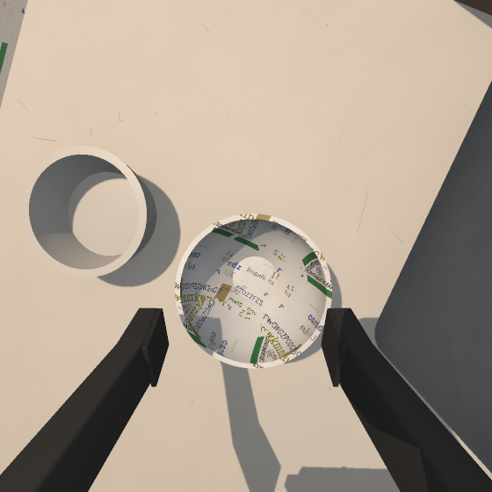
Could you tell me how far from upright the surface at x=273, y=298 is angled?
Approx. 47°.

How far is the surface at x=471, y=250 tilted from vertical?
Approx. 0°.

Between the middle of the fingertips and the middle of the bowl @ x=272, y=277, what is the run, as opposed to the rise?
Approx. 0.012 metres.

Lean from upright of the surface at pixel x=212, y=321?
Approx. 29°.

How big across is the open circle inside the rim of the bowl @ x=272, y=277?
Approx. 0.080 metres.

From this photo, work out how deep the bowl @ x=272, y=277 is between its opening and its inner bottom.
Approx. 0.041 metres.

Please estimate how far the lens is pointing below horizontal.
Approx. 84°.

